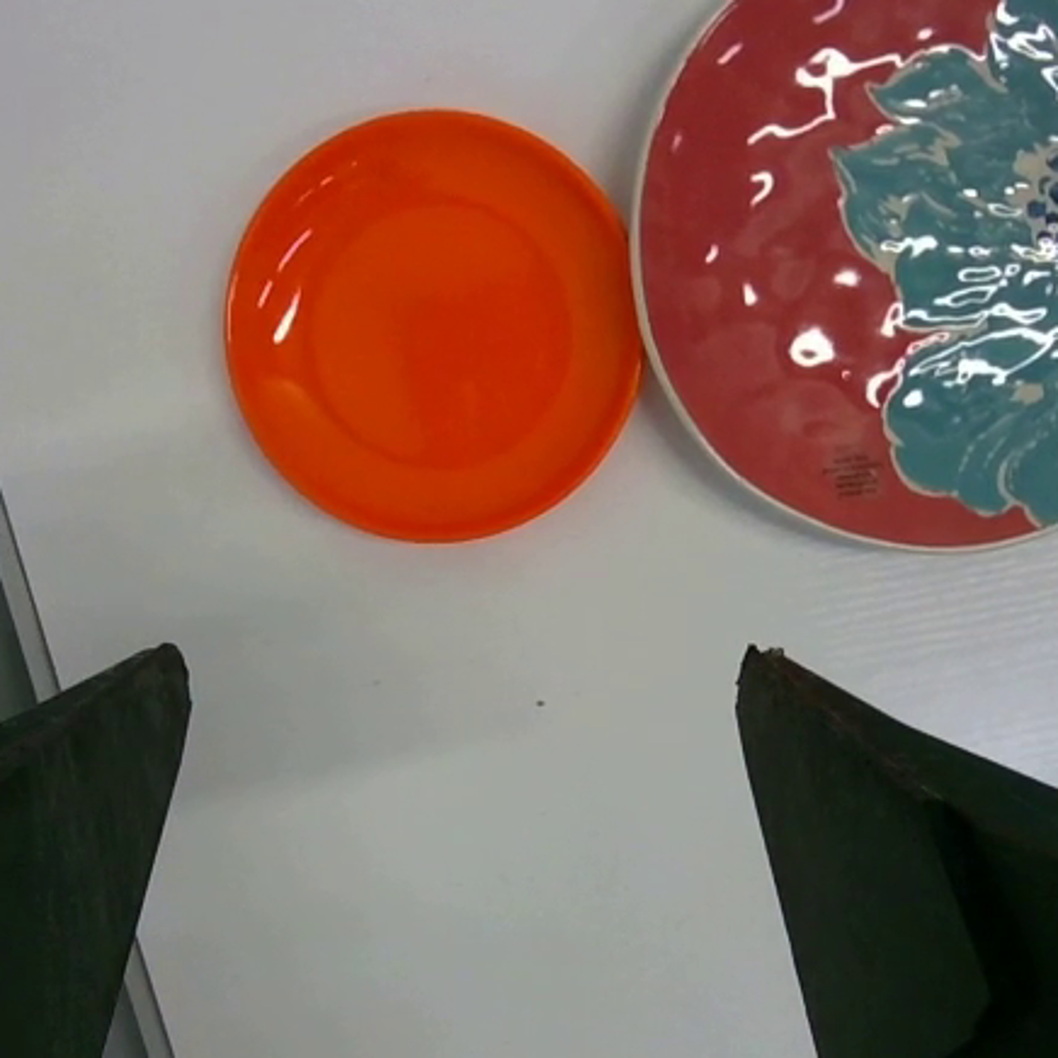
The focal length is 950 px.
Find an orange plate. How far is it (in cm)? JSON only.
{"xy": [435, 353], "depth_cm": 34.8}
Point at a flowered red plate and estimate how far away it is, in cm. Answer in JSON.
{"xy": [954, 212], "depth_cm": 33.0}
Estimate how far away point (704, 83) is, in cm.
32.3
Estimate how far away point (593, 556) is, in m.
0.363
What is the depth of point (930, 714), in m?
0.362
